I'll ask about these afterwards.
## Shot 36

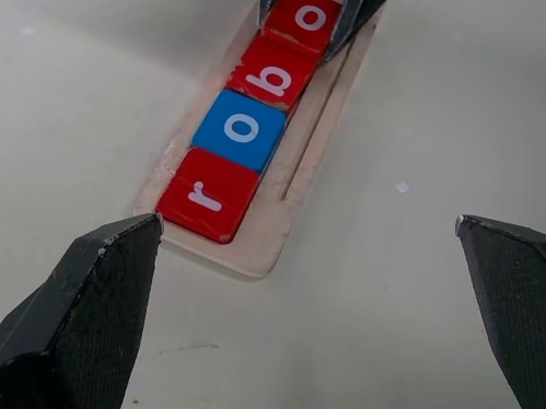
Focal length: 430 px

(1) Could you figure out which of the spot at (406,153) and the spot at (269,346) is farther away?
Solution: The spot at (406,153)
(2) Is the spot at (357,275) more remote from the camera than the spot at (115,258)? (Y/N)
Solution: Y
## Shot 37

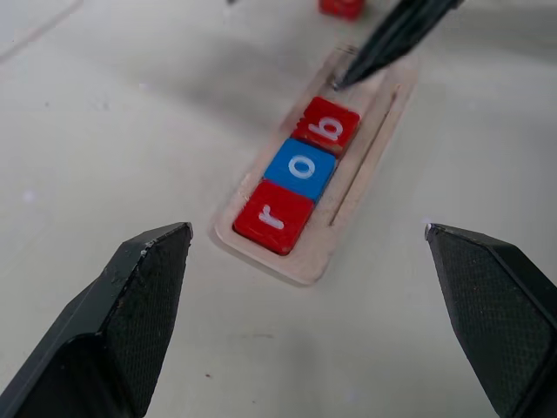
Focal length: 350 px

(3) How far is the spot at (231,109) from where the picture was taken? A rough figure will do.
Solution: 21 cm
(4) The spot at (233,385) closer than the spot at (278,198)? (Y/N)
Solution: Y
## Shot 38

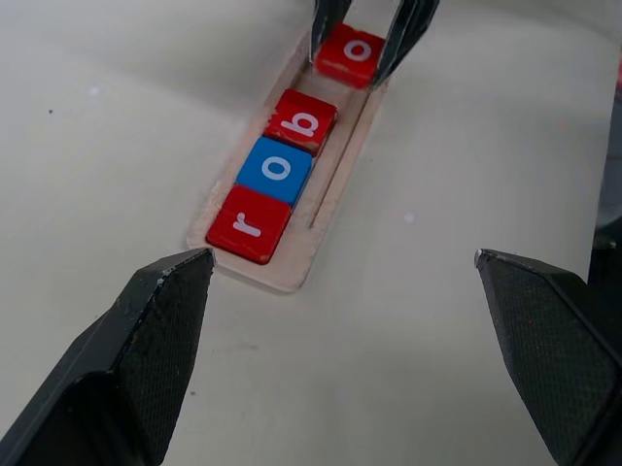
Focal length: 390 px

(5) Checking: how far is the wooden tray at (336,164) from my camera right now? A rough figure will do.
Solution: 20 cm
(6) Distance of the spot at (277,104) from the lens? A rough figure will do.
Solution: 20 cm
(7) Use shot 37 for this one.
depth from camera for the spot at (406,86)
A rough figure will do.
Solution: 22 cm
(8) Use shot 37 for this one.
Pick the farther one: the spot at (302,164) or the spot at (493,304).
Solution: The spot at (302,164)
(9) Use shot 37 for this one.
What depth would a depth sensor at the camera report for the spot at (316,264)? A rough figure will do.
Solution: 16 cm
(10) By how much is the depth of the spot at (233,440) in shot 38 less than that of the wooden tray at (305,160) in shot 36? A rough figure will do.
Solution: 3 cm
